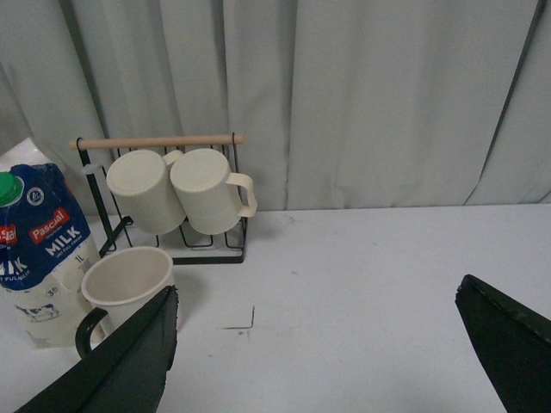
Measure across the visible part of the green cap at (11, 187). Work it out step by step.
True size ≈ 2.5 cm
Opposite edges: (11, 175), (11, 202)
Size in the image = 202 − 175 = 27 px
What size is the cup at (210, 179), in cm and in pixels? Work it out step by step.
True size ≈ 11.6 cm
Opposite edges: (197, 149), (232, 226)
Size in the image = √((232 − 197)² + (226 − 149)²) = 85 px
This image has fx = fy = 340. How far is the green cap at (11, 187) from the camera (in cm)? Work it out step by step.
Depth = focal length × true size ÷ size in the image = 340 × 2.5 ÷ 27 = 31.5 cm
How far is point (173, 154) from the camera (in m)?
0.456
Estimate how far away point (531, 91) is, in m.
0.493
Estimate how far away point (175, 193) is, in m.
0.453
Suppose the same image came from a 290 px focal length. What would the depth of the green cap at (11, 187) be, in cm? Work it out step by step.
Depth = focal length × true size ÷ size in the image = 290 × 2.5 ÷ 27 = 26.9 cm
